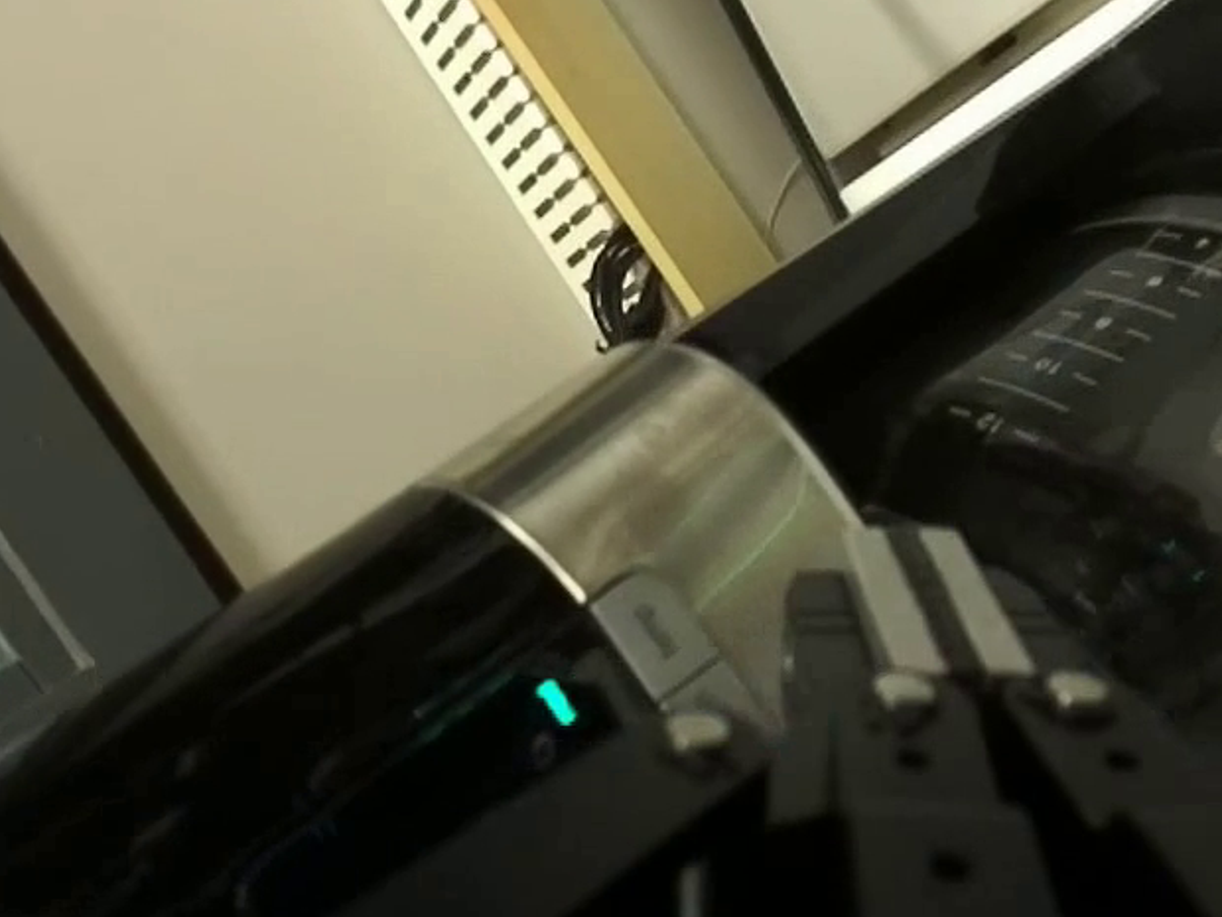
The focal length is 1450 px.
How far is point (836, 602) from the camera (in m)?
0.16
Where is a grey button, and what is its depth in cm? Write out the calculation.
Location: (643, 614)
Edges: (619, 582), (689, 678)
Size in pixels = sqrt((689 - 619)^2 + (678 - 582)^2) = 119 px
Physical size ≈ 1.6 cm
Depth = focal length * physical size / size in pixels = 1450 * 1.6 / 119 = 19.5 cm
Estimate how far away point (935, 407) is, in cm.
29.8
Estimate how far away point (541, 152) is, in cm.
64.4
